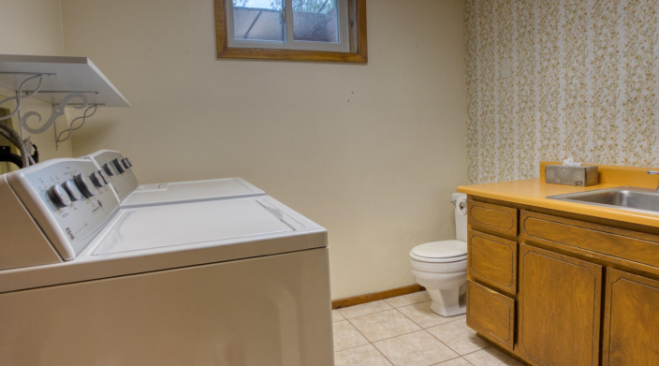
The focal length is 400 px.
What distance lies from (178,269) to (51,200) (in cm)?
27

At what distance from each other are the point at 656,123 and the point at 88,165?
7.47 feet

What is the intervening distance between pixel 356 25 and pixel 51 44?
1685mm

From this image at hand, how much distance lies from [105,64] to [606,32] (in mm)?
2604

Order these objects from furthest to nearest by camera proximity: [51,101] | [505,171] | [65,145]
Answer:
[505,171] → [65,145] → [51,101]

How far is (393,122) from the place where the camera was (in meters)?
2.79

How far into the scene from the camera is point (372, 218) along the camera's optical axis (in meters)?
2.80

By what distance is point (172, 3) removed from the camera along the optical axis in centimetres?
228

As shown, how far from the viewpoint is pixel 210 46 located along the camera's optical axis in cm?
237

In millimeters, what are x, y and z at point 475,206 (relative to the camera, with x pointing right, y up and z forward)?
(757, -121, 2045)

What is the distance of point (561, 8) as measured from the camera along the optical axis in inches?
85.4

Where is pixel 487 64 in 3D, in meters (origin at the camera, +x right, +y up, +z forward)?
(1.10, 0.83, 2.72)

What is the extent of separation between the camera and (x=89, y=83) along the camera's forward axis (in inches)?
52.5

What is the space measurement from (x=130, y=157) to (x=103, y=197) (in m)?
1.23

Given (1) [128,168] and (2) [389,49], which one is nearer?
(1) [128,168]

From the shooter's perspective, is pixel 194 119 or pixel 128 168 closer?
pixel 128 168

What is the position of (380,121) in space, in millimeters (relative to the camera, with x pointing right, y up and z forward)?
(358, 428, 2762)

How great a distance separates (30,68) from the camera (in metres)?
1.01

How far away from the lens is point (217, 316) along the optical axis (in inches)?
31.8

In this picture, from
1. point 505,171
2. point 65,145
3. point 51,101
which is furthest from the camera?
point 505,171

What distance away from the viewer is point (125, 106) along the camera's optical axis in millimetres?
2176

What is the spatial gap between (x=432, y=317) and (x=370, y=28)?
194cm
